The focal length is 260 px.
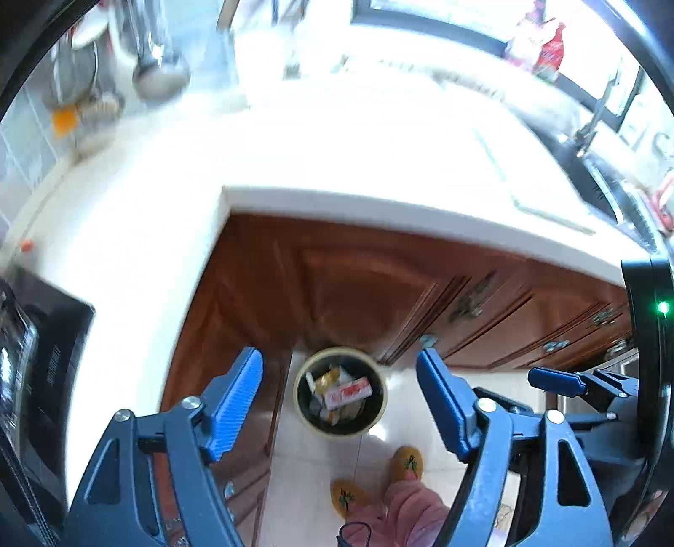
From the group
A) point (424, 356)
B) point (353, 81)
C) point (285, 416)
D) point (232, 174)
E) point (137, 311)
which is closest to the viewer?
point (424, 356)

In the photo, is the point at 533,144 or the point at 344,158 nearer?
the point at 344,158

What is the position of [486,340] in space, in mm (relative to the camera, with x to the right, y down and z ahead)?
(368, 134, 548)

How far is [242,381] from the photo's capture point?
0.292 ft

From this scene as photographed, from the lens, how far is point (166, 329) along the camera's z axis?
0.175 metres

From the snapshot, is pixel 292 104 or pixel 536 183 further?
pixel 292 104

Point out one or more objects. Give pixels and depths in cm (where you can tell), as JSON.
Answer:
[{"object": "white L-shaped counter", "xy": [295, 160], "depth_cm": 25.1}, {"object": "sink", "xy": [624, 198]}]

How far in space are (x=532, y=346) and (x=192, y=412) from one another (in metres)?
0.766

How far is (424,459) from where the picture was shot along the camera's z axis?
0.723m

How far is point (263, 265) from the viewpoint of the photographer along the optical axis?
38.1 centimetres

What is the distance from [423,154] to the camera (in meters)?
0.265

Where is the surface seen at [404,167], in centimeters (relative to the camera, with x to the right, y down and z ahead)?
(7.3, -12.5, 24.9)

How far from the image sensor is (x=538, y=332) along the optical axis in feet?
1.515

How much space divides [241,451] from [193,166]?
1.632 feet

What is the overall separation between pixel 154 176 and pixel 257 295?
26.2 centimetres

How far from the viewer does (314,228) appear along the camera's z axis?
0.921 feet

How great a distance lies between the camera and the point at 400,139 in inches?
11.02

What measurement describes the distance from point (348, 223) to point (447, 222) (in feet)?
0.331
